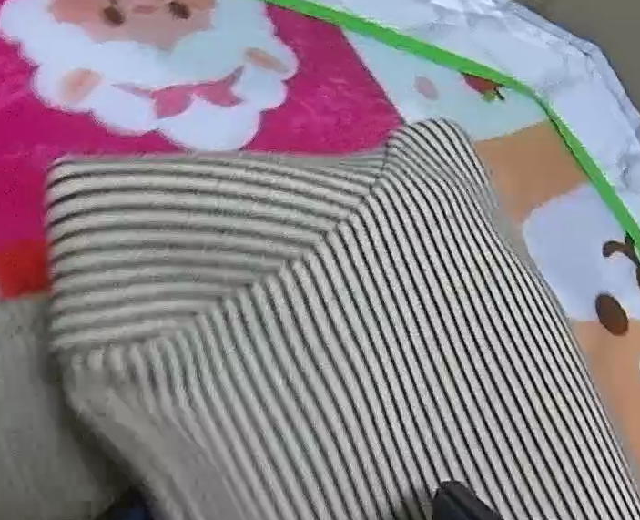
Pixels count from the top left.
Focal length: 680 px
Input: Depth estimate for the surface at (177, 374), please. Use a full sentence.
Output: The surface at (177, 374) appears at a camera distance of 5 inches.
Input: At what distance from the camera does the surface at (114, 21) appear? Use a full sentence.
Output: The depth of the surface at (114, 21) is 10 inches.
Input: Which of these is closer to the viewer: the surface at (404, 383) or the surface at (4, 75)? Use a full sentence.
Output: Of the surface at (404, 383) and the surface at (4, 75), the lower depth value goes to the surface at (404, 383).
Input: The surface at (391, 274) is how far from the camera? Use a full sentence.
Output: The camera depth at the surface at (391, 274) is 7 inches.
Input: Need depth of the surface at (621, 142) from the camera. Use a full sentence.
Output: The surface at (621, 142) has a depth from the camera of 16 inches.
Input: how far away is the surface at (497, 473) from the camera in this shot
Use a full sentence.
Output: In this image, the depth of the surface at (497, 473) is roughly 6 inches.
